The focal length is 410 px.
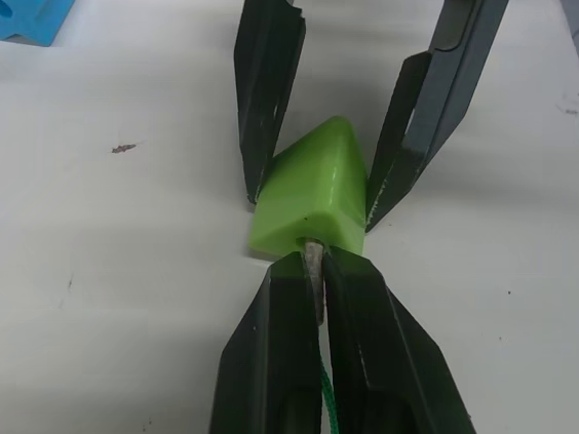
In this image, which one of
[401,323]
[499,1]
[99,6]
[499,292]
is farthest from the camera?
[99,6]

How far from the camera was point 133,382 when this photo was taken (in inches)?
4.06

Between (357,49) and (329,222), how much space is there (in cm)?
9.5

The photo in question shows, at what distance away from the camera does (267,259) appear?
0.119 meters

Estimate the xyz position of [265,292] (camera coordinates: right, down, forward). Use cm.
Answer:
(-0.5, 1.4, 7.7)

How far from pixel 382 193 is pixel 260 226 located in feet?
0.113

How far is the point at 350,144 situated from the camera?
0.371ft

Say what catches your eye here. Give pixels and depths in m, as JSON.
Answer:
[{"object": "lime green block", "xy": [314, 191], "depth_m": 0.100}]

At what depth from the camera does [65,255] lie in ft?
0.391

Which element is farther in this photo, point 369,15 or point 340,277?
point 369,15

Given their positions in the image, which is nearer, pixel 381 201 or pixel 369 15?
pixel 381 201

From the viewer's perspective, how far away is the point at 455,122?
0.337ft

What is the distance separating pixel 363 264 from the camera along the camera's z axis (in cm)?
8.5

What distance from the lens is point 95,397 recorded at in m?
0.101

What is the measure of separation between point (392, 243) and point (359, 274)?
0.049 meters

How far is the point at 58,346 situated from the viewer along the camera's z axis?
0.107 meters

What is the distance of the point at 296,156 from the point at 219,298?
4.6 centimetres

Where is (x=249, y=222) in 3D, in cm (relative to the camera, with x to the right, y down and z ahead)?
(-1.2, 0.2, 12.6)
